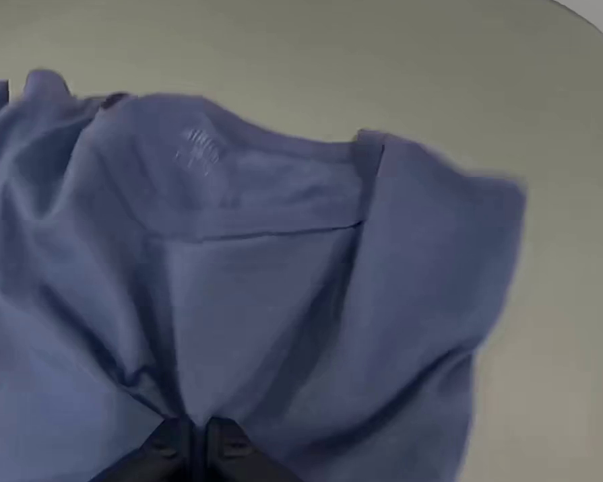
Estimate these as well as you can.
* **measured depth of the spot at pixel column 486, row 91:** 28.1 cm
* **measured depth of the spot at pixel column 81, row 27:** 28.2 cm
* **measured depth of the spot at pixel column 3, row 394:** 10.4 cm
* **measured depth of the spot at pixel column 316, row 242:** 15.2 cm
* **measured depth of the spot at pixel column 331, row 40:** 28.9 cm
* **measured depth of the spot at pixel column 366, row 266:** 14.5 cm
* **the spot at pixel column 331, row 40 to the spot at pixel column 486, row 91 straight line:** 13.1 cm
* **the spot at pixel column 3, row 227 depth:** 12.1 cm
